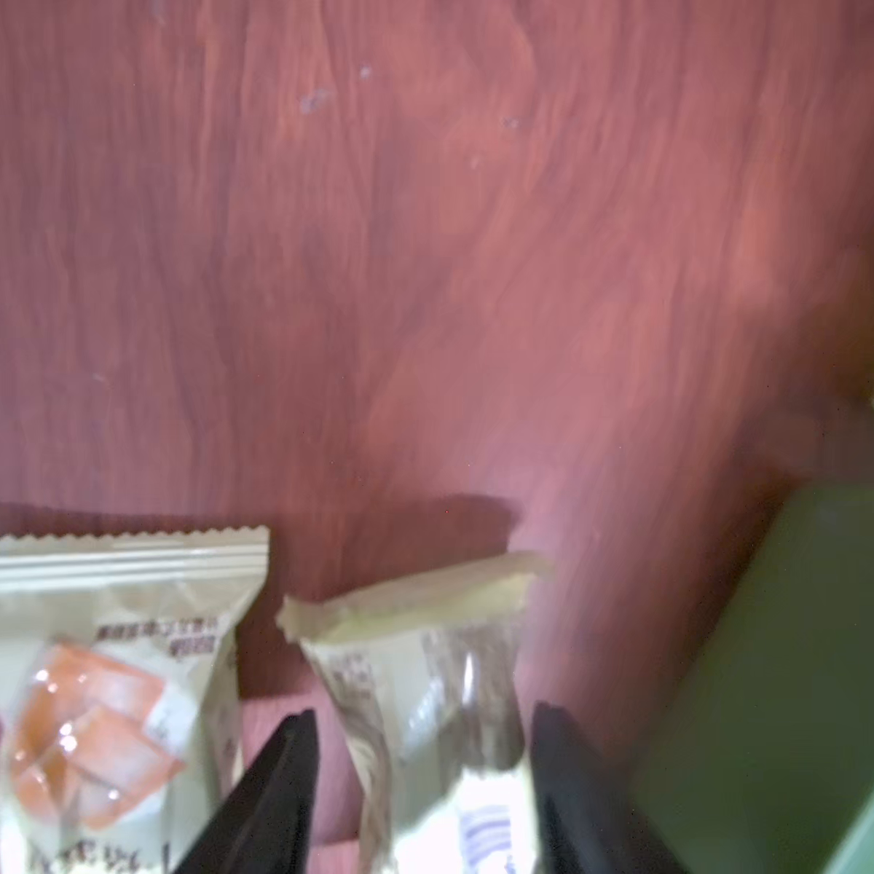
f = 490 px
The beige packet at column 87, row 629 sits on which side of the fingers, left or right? Left.
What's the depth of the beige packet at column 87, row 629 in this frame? Looks like 8.5 cm.
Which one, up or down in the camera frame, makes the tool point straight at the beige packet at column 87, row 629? That's a move up.
